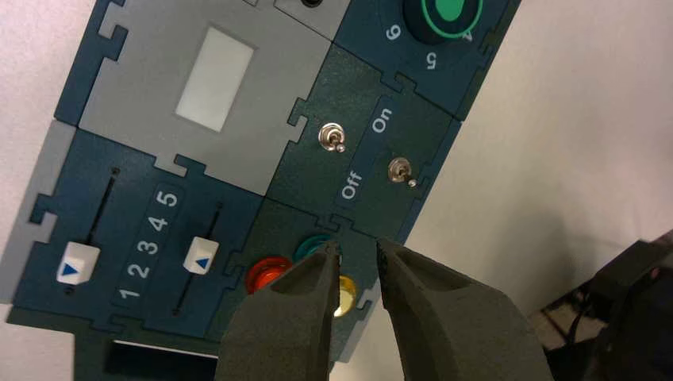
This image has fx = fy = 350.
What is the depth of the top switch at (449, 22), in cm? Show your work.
Physical size: about 4.1 cm
Edge pixels: (406, 22), (476, 22)
Size in pixels = 476 - 406 = 70 px
Depth = focal length * physical size / size in pixels = 350 * 4.1 / 70 = 20.5 cm
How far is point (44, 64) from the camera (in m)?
0.22
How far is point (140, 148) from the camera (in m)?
0.18
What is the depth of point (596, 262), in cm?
47.3
